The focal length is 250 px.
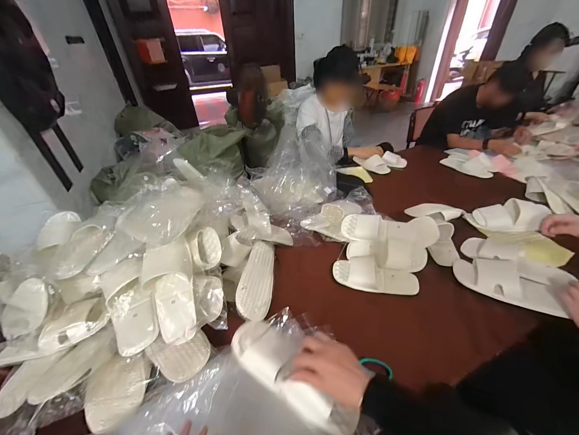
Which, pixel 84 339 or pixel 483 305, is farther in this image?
pixel 483 305

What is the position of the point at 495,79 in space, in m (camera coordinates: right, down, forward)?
(1.333, -0.894, 1.597)

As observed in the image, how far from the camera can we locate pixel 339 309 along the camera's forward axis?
27.05 inches

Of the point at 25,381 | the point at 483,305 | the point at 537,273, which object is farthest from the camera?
the point at 537,273

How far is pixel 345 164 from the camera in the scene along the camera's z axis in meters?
1.37

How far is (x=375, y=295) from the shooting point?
2.300ft

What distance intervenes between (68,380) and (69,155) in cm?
141.3

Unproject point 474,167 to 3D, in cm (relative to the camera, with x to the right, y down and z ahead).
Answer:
(88.4, -23.7, 117.8)

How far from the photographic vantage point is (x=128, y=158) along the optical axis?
2095mm

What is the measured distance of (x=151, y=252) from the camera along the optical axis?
0.60 metres

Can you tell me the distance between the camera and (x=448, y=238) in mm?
812

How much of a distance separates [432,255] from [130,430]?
850 millimetres

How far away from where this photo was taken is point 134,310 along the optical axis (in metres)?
0.58

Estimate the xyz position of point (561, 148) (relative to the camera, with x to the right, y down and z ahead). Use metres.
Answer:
(1.570, -0.396, 1.424)

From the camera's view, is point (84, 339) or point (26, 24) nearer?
point (84, 339)

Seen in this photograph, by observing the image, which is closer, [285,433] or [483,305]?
[285,433]

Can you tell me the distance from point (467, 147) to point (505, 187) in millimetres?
695

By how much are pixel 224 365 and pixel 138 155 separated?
86.85 inches

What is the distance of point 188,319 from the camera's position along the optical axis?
53.9 cm

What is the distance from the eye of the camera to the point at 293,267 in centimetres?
78.4

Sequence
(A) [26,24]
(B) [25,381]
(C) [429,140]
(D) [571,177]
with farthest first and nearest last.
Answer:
(C) [429,140]
(D) [571,177]
(A) [26,24]
(B) [25,381]

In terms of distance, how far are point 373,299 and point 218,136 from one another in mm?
1737

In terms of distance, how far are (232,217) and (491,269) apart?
77.3 cm
